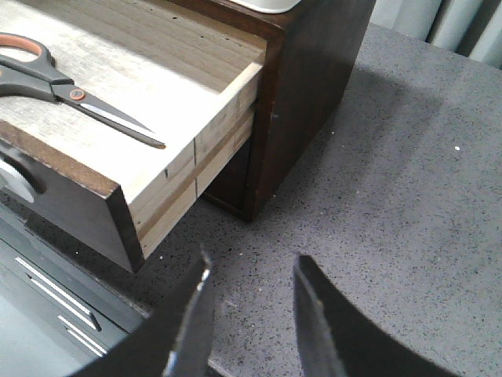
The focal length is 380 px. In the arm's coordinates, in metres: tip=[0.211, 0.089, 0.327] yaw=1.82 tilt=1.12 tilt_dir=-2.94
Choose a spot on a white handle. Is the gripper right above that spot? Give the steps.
White handle: at (12, 181)
Spot straight below the gripper: below the picture
Offset right in the picture ≈ -0.115 m
Offset up in the picture ≈ 0.078 m
Picture right, in the arm's axes = (cos(yaw), sin(yaw)) = (cos(1.82), sin(1.82)) = (-0.247, 0.969)
Picture up, in the arm's axes = (-sin(yaw), cos(yaw)) = (-0.969, -0.247)
Move = offset right × picture right + offset up × picture up = -0.115 × (-0.247, 0.969) + 0.078 × (-0.969, -0.247) = (-0.047, -0.131) m
Goal = tip + move = (0.211, 0.089) + (-0.047, -0.131) = (0.164, -0.042) m
Length of the move = √((-0.047)² + (-0.131)²) = 0.139 m
Lined up (within 0.02 m)? 0.139 ≥ 0.02, so no
